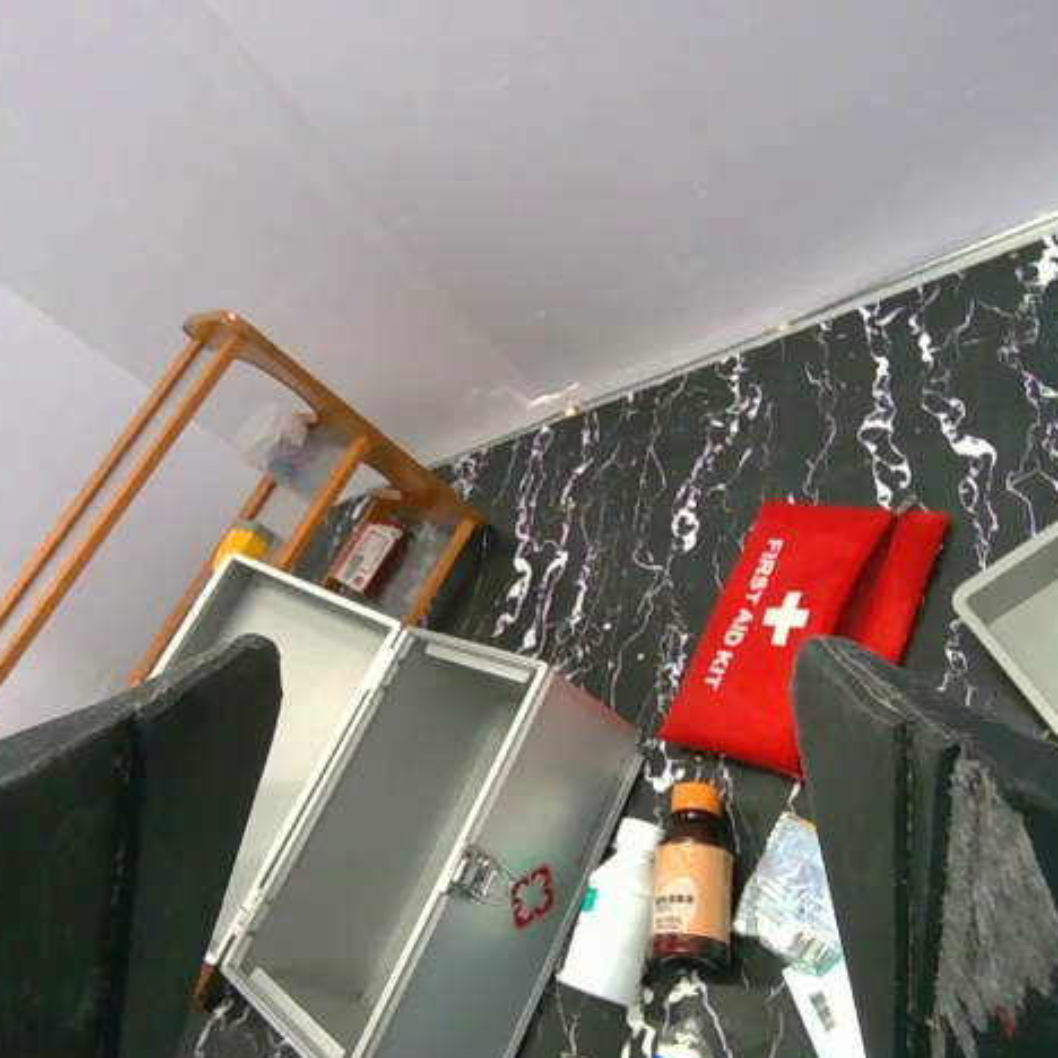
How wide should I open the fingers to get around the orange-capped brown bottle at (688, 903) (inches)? 1.7in
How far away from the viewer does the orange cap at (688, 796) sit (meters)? 0.523m
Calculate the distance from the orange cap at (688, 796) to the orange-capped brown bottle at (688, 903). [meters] 0.063m
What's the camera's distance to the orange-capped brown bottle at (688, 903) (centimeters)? 47.9cm
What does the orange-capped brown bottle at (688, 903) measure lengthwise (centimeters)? 9.7cm
